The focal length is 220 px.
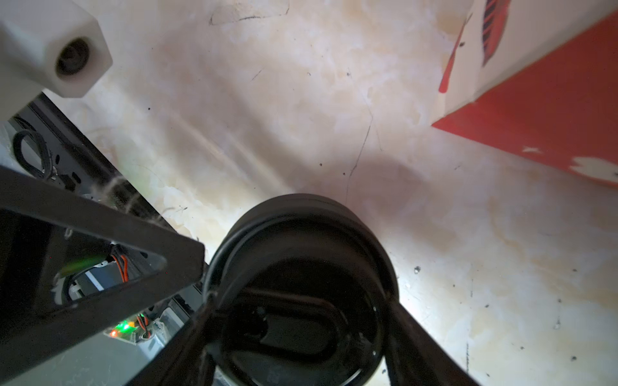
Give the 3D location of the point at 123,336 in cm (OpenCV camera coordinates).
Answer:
(-17.0, 13.9, 20.8)

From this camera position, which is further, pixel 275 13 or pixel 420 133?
pixel 275 13

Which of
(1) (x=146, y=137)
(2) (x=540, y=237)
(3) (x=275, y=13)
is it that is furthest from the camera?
(1) (x=146, y=137)

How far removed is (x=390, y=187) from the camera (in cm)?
14.4

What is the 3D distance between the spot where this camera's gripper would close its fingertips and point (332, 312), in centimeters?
1.9

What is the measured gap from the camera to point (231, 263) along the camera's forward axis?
0.286 feet

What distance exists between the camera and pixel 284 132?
0.164 m

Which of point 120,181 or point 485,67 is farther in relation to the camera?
point 120,181

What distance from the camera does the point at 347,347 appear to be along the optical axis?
8.4cm

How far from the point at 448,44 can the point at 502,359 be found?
0.182 m

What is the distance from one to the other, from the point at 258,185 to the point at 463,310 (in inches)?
6.32

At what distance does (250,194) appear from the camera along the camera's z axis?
17.8cm

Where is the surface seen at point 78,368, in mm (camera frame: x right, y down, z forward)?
(-283, 223, 277)

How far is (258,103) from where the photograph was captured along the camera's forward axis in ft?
0.553

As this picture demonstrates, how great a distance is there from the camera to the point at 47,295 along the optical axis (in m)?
0.092

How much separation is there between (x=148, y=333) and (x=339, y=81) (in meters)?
0.272

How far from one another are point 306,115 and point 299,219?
0.092m

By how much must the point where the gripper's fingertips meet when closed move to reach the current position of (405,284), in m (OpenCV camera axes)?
(0.073, 0.014, 0.053)

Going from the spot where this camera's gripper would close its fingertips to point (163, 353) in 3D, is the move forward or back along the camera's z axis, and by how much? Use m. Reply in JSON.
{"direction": "back", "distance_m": 0.029}

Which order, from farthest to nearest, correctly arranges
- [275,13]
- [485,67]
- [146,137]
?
[146,137] → [275,13] → [485,67]

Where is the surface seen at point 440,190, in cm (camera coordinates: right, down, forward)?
(8.8, 0.5, 13.5)

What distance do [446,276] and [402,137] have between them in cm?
8.8

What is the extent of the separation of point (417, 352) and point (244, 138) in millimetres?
159

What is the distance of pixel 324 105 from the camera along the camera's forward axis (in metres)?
0.153

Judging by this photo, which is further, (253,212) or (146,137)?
(146,137)

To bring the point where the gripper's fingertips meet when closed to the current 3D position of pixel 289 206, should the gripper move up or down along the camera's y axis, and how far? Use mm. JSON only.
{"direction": "up", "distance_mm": 42}

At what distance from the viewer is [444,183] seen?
5.29 inches
